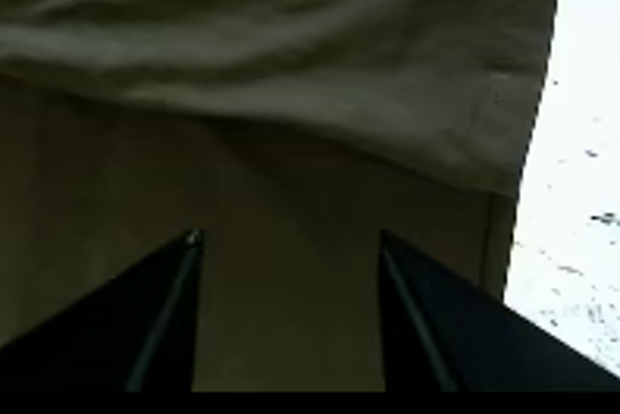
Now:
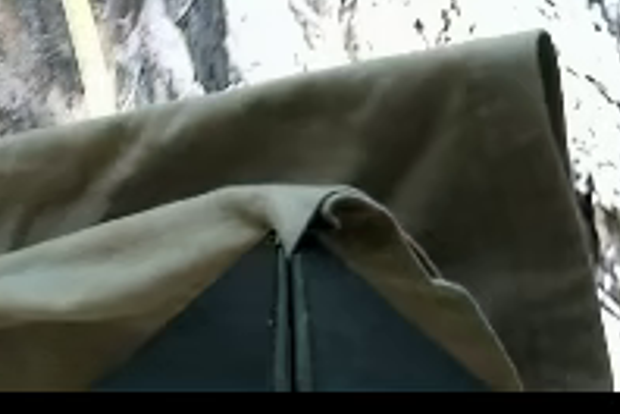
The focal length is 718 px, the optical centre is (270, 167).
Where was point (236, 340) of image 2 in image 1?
on the gripper
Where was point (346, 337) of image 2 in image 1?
on the gripper
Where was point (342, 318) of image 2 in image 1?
on the gripper
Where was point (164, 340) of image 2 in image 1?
on the gripper
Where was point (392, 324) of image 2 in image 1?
on the gripper
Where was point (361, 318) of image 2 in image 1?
on the gripper
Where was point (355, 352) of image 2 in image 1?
on the gripper
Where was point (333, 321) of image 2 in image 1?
on the gripper
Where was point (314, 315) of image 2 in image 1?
on the gripper
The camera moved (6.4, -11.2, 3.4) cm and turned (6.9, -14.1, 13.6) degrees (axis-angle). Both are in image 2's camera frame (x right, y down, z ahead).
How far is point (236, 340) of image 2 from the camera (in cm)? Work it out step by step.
Match in image 1: it moves with the camera, so can't triangulate
Depth ≈ 11.1 cm
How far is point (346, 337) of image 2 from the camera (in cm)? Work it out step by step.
Match in image 1: it moves with the camera, so can't triangulate
Depth ≈ 11.3 cm
